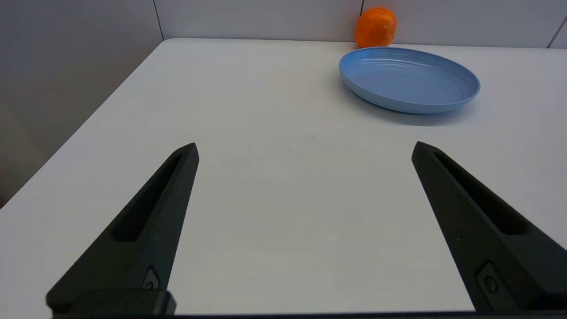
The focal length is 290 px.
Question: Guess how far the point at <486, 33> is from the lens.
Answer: It's 58.0 cm away.

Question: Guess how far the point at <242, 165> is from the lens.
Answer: It's 29.5 cm away.

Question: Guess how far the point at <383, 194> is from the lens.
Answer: It's 26.9 cm away.

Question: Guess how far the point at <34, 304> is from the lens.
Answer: It's 18.9 cm away.

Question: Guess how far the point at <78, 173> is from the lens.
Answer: It's 28.1 cm away.

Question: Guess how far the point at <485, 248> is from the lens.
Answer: It's 7.7 cm away.

